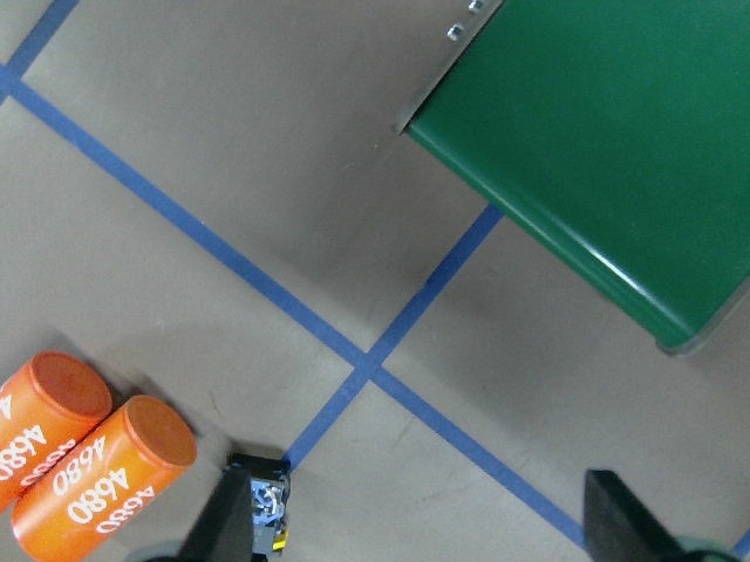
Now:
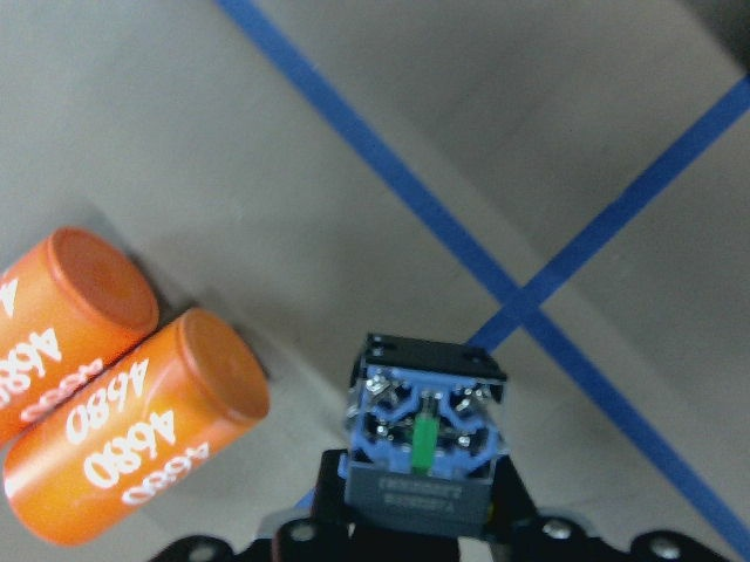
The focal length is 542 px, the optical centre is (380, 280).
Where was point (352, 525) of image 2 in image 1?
moved
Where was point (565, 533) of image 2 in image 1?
on the gripper
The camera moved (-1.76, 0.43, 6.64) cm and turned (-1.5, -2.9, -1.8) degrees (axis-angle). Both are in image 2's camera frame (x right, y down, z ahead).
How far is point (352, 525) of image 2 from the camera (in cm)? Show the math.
Same point in image 1: it moved, so can't triangulate
Depth ≈ 13.1 cm
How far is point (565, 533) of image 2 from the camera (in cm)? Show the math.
Same point in image 1: it moves with the camera, so can't triangulate
Depth ≈ 11.0 cm
